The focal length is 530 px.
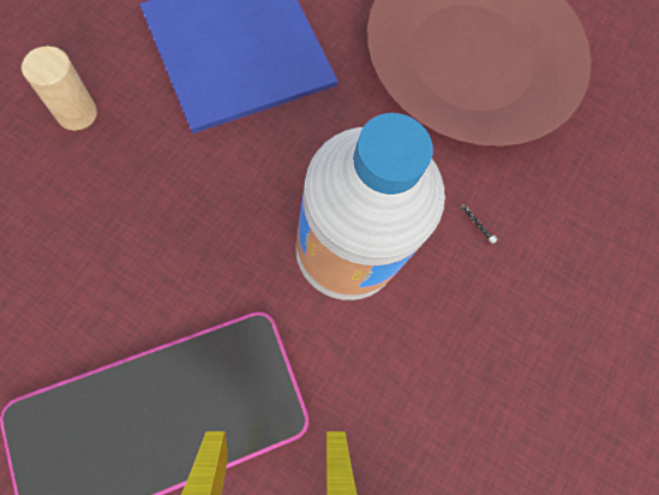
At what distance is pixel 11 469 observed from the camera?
11.05 inches

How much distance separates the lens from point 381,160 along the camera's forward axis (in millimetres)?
208

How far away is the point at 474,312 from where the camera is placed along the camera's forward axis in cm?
34.0

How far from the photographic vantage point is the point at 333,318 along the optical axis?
33.0 cm

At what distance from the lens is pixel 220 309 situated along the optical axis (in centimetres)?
32.4

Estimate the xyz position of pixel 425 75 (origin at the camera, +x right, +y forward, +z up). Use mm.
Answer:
(69, 384, 124)

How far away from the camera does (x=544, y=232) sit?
36.2cm

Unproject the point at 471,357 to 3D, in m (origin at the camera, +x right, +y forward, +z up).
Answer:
(0.087, 0.332, -0.068)

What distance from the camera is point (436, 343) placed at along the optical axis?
1.090ft

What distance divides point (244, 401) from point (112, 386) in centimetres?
7.4

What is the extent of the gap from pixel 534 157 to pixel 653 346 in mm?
145

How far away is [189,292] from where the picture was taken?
1.067 feet
